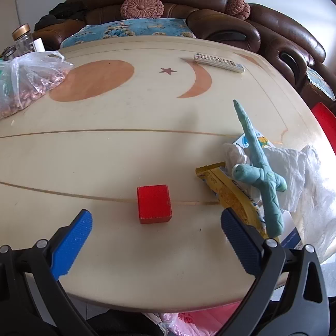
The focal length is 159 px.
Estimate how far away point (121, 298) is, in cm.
11.4
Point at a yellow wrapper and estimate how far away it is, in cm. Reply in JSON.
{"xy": [229, 191], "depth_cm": 13.3}
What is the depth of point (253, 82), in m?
0.314
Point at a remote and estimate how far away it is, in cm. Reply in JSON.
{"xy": [219, 62], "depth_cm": 32.2}
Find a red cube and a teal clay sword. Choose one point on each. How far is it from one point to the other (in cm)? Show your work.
Red cube: at (153, 204), depth ≈ 13.5 cm
Teal clay sword: at (261, 165), depth ≈ 12.0 cm
Offset in the image plane ≈ 10.1 cm
Depth offset = 13.5 - 12.0 = 1.5 cm
Total distance = sqrt(offset in the image plane^2 + depth offset^2) = sqrt(10.1^2 + 1.5^2) = 10.2 cm
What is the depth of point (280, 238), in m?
0.119
